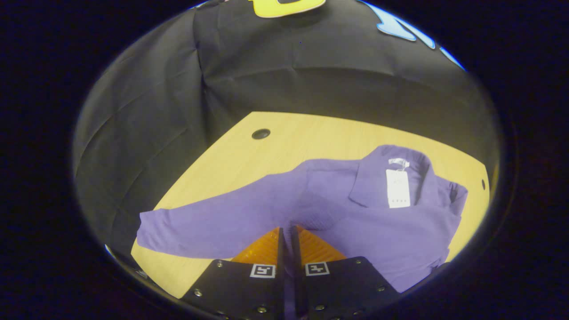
> Tell which is farther away: pixel (x=328, y=110) or pixel (x=176, y=226).
Pixel (x=328, y=110), I'd say.
> Tell which is farther away: pixel (x=362, y=88) or pixel (x=285, y=190).
Pixel (x=362, y=88), I'd say.
> Tell which is farther away: pixel (x=291, y=177) or pixel (x=232, y=179).
Pixel (x=232, y=179), I'd say.
> Say the depth of pixel (x=302, y=187). [centimeters] Round it.
It's 23 cm away.
